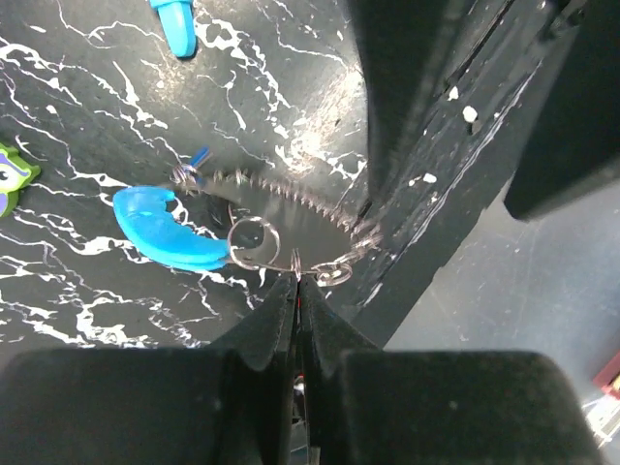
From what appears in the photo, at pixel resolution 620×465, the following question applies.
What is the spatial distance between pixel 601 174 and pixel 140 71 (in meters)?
0.335

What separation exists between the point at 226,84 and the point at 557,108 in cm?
29.2

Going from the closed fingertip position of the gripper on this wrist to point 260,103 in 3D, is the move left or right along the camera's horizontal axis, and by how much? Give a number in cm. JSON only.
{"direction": "left", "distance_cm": 3.7}

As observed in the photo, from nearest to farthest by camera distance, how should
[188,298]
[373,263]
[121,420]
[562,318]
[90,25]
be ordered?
[121,420], [90,25], [188,298], [373,263], [562,318]

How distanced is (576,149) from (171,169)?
32.1 cm

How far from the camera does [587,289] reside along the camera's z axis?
1.625 feet

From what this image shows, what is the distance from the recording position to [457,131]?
0.393 meters

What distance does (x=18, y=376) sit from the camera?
0.105 feet

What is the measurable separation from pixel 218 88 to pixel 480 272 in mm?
355

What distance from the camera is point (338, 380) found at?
42mm

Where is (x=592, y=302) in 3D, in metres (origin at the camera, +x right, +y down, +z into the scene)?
(0.390, 0.090, 0.505)

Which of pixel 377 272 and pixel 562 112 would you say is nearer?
pixel 562 112

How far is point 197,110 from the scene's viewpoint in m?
0.334

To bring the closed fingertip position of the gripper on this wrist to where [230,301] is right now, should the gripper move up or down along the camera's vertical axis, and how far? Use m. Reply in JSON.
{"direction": "down", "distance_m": 0.051}

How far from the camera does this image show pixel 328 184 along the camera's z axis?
37.8 cm

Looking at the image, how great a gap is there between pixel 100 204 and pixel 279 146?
0.562 ft

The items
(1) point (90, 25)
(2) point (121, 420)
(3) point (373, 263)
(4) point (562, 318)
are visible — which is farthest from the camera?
(4) point (562, 318)

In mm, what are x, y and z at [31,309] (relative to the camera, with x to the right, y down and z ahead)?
(-258, 70, 356)

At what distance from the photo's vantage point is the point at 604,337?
1.741ft

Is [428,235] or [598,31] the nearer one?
[598,31]

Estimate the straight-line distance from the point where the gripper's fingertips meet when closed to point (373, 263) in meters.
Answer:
0.281

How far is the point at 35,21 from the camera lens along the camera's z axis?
0.955 ft

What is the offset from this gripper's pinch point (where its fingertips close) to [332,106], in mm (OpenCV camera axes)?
(30, -140, 207)

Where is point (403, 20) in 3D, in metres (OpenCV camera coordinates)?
(0.014, -0.030, 0.053)

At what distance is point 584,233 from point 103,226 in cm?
54.7

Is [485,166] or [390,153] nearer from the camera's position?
[390,153]

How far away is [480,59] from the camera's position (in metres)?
0.375
